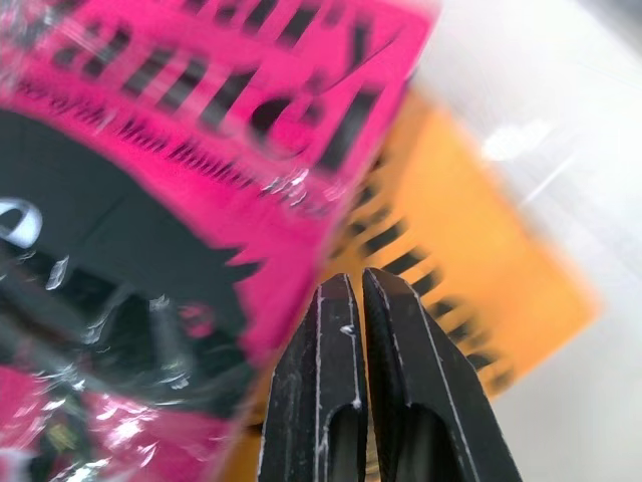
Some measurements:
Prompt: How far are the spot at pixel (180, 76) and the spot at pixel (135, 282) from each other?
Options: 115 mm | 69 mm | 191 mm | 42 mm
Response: 69 mm

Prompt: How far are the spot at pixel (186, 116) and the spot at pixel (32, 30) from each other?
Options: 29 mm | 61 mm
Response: 61 mm

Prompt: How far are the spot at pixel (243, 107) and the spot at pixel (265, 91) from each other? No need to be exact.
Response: 9 mm.

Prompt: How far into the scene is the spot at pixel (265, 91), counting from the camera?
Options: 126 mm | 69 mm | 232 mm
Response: 126 mm

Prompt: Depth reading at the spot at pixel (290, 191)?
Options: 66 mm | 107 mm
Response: 107 mm

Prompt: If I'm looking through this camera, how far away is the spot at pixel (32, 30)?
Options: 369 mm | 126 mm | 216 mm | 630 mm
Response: 126 mm

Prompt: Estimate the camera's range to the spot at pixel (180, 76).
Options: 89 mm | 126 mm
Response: 126 mm

